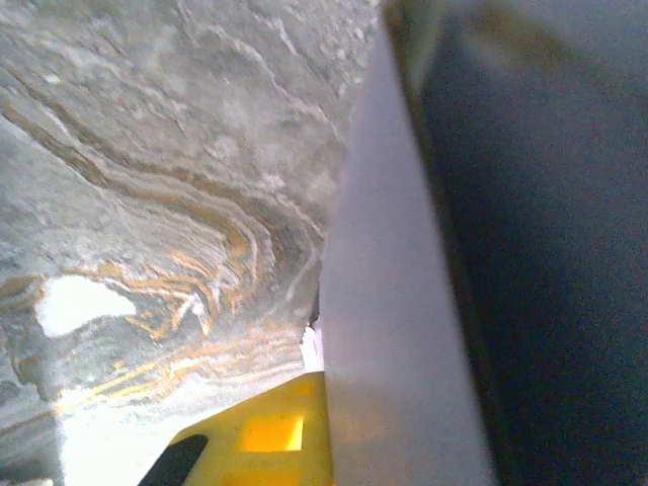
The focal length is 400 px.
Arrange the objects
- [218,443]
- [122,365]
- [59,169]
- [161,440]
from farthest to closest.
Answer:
[161,440] → [122,365] → [59,169] → [218,443]

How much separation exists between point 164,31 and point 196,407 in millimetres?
115

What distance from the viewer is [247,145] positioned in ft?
0.311

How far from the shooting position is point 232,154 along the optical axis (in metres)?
0.094

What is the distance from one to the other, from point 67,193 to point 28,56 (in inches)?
1.06

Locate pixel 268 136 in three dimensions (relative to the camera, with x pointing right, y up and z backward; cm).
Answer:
(-1.5, 2.6, -9.6)

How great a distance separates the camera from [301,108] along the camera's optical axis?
95mm

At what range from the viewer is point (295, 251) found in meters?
0.117

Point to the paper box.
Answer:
[395, 335]

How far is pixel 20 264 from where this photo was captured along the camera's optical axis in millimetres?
88

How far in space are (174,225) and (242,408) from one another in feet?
0.161

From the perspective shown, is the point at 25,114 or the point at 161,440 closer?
the point at 25,114

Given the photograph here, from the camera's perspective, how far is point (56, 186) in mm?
83

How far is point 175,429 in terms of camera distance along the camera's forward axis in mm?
138

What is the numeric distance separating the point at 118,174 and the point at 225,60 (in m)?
0.034

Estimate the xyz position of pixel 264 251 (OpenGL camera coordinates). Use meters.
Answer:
(-0.018, -0.002, -0.113)

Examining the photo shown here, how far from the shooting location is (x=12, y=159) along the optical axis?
0.077 m

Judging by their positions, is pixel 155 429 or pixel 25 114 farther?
pixel 155 429
